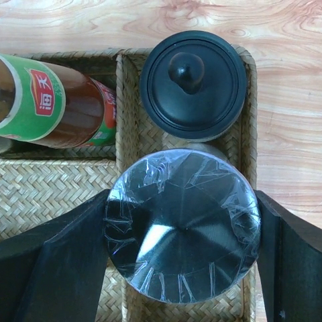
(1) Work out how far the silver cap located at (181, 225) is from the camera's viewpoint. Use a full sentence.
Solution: The silver cap located at (181, 225) appears at a camera distance of 120 millimetres.
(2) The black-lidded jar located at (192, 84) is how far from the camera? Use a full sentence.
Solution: Looking through the camera, the black-lidded jar located at (192, 84) is about 144 millimetres away.
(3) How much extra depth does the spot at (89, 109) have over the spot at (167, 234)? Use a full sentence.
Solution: Compared with the spot at (167, 234), the spot at (89, 109) is farther from the lens by 60 millimetres.
